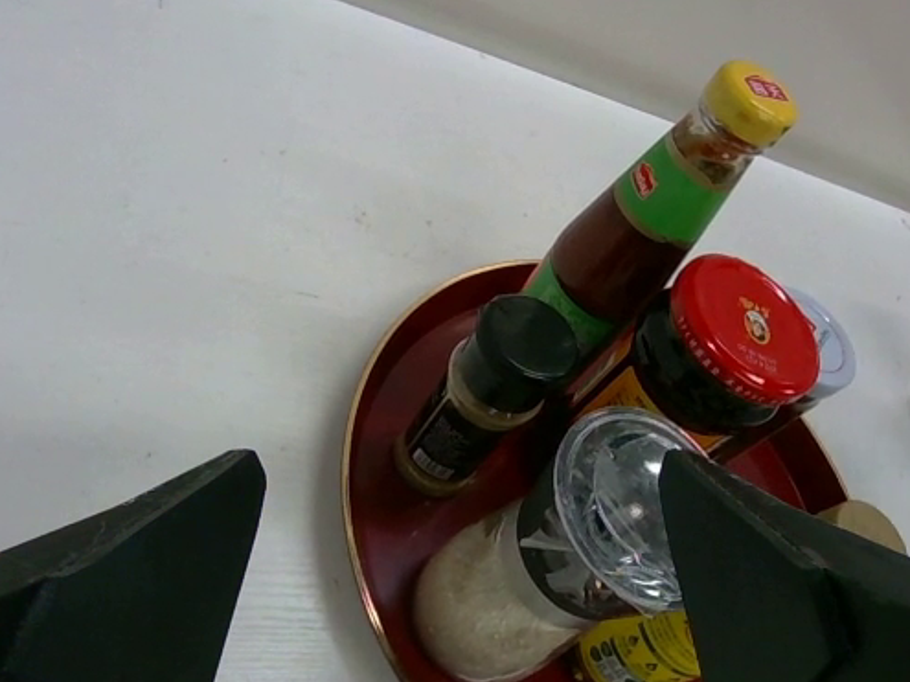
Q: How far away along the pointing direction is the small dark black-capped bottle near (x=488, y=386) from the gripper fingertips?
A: 8.4 cm.
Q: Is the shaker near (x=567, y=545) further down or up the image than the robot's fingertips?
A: Down.
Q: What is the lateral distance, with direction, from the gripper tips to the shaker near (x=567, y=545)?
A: Right: 2.9 cm.
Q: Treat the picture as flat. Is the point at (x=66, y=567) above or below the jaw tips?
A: Below.
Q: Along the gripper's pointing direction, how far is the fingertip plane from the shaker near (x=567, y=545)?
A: 1.1 cm.
